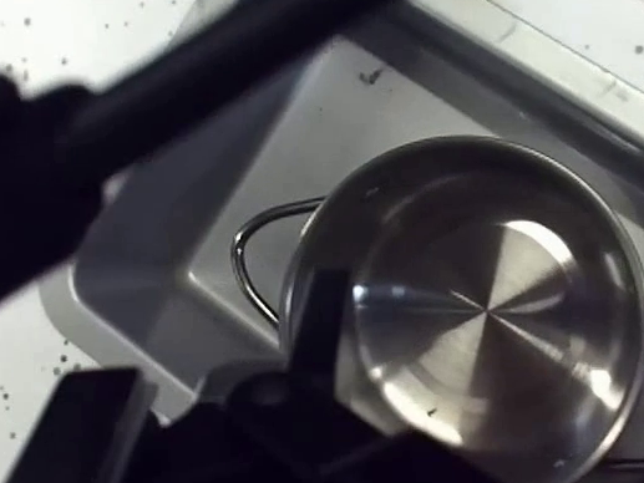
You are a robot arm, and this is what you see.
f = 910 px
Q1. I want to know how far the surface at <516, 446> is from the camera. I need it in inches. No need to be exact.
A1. 13in

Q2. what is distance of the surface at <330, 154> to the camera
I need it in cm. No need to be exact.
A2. 40cm

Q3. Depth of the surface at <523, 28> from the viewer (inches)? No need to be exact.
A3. 12in

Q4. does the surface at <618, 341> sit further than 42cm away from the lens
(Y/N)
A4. N

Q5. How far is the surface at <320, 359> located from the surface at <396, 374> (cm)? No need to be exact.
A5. 23cm

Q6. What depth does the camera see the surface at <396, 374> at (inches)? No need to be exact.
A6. 14in

